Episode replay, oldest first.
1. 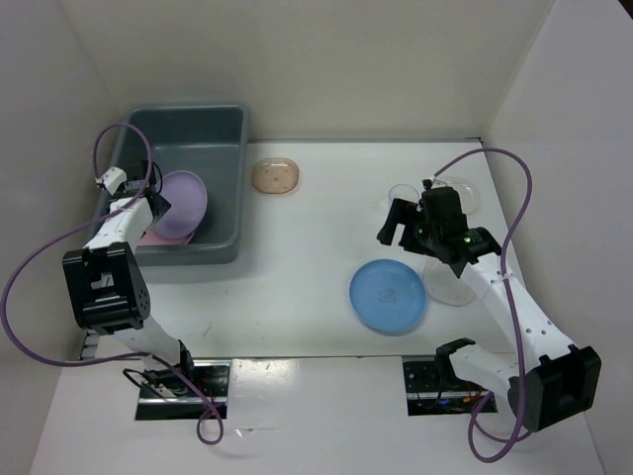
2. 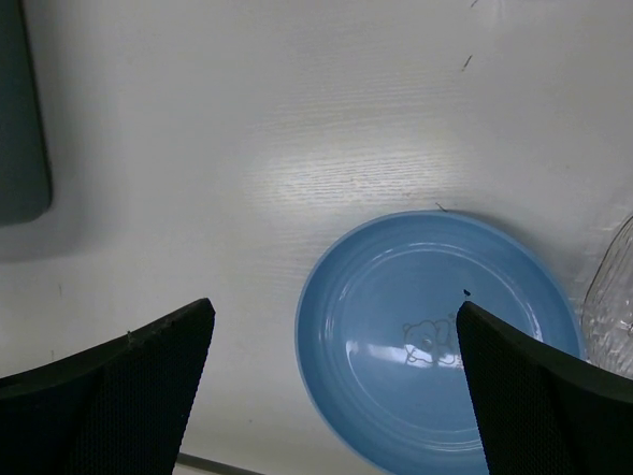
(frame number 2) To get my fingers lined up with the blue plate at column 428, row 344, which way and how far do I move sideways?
Right 6.2 cm

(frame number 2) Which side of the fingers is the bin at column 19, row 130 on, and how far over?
Left 32.0 cm

